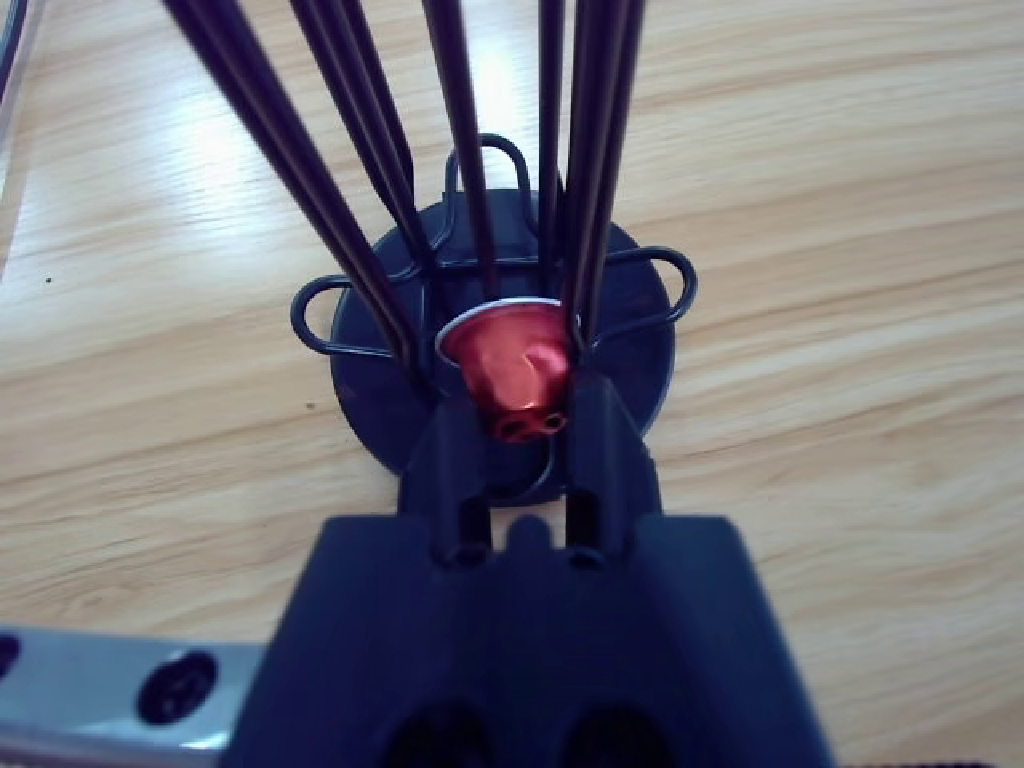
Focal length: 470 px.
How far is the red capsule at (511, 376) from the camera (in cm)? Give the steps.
Real span ≈ 3.1 cm
Edges: (493, 303), (526, 438)
Span in pixels = √((526 − 493)² + (438 − 303)²) = 139 px
Distance from the camera = focal length × real span / span in pixels = 470 × 3.1 / 139 = 10.5 cm
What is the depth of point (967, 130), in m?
0.181
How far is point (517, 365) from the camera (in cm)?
10.1
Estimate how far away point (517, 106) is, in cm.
19.1
